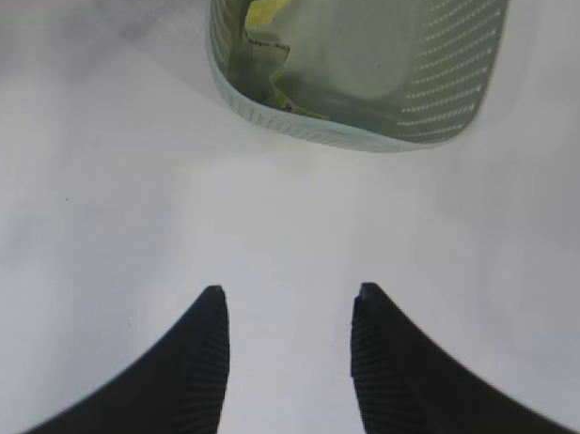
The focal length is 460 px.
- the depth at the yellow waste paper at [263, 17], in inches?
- Depth: 12.1 in.
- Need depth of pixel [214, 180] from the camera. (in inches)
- About 12.1 in.
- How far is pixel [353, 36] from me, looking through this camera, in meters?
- Somewhere near 0.331 m.
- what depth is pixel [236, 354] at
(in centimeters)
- It's 30.4 cm away.
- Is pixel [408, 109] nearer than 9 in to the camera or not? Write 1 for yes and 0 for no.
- 0
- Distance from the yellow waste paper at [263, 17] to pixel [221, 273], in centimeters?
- About 17.4 cm.
